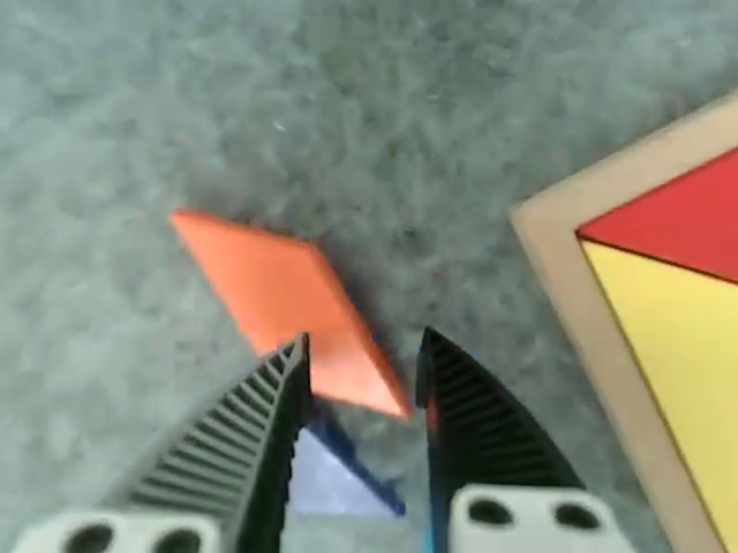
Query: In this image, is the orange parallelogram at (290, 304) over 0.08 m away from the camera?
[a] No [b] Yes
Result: [b]
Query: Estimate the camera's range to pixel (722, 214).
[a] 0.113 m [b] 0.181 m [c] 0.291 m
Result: [a]
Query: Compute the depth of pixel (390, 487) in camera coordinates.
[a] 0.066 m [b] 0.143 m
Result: [b]
